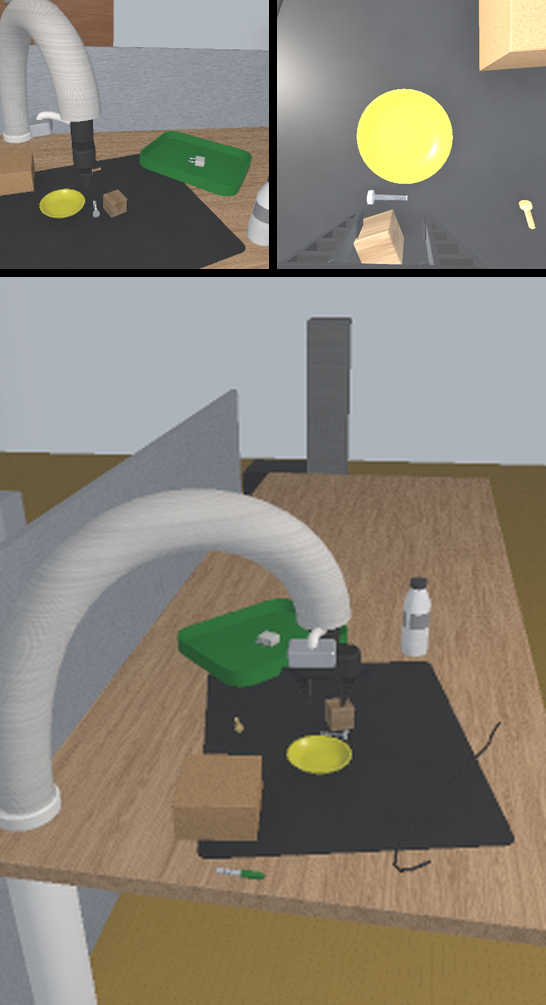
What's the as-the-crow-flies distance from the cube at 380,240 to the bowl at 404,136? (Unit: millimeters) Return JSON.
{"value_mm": 101}

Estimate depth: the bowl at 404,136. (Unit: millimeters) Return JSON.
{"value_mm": 178}

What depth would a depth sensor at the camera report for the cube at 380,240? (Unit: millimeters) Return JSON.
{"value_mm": 157}

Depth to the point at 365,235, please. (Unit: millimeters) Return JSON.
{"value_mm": 162}

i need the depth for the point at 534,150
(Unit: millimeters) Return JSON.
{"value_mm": 182}

